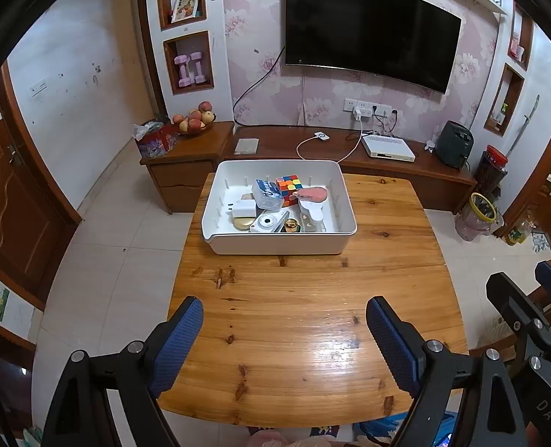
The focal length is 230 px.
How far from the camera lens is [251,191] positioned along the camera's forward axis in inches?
23.90

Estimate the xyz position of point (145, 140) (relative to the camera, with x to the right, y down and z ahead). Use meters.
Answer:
(-0.663, -0.429, 0.976)

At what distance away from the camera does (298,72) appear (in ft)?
3.763

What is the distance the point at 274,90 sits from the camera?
124.9 centimetres

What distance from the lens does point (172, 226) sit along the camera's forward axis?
4.489 ft

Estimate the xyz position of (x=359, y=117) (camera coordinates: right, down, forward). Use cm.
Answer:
(52.2, -67.6, 126.2)

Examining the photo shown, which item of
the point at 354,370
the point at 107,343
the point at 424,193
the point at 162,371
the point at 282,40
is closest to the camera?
the point at 162,371

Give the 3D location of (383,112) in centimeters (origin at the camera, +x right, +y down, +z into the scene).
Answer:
(70.5, -74.8, 127.4)

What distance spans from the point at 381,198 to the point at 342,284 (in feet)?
0.983

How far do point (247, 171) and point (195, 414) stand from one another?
56.2 centimetres

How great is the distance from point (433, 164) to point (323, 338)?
1421 millimetres

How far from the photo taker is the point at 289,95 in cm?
127.4

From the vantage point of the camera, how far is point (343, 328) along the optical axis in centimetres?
37.6

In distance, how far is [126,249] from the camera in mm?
1262

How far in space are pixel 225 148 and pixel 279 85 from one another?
533mm

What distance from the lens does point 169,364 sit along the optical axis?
0.071 m

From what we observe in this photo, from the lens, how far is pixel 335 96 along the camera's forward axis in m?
1.248

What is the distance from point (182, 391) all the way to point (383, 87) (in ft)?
5.451

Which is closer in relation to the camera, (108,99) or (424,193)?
(424,193)

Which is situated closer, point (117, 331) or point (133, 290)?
point (117, 331)

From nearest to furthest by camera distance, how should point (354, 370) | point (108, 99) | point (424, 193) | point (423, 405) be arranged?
1. point (423, 405)
2. point (354, 370)
3. point (424, 193)
4. point (108, 99)

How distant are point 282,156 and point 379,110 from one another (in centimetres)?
75.1

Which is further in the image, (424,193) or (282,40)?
(424,193)
